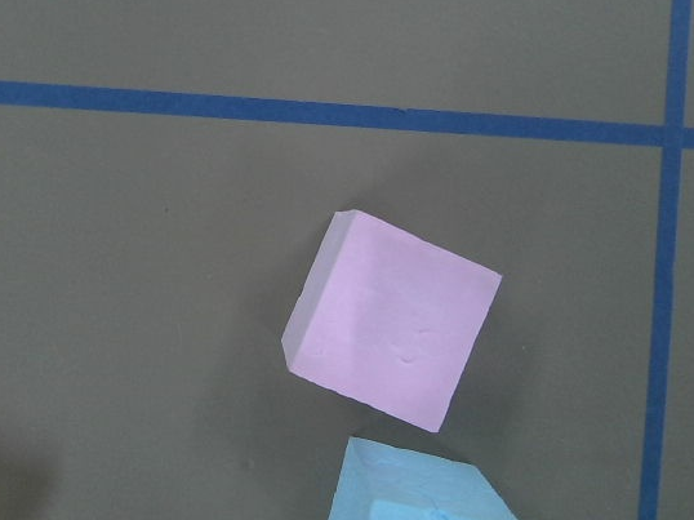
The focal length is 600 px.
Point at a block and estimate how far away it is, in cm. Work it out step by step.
Position in the image: (391, 307)
Edges: (354, 398), (421, 240)
Apparent span = √((421 − 354)² + (398 − 240)²) = 172 px
Actual span ≈ 6.2 cm
Distance from the camera = focal length × actual span ÷ apparent span = 600 × 6.2 ÷ 172 = 21.6 cm
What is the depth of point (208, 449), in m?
0.27
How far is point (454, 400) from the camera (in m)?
0.28
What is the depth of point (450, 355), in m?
0.22
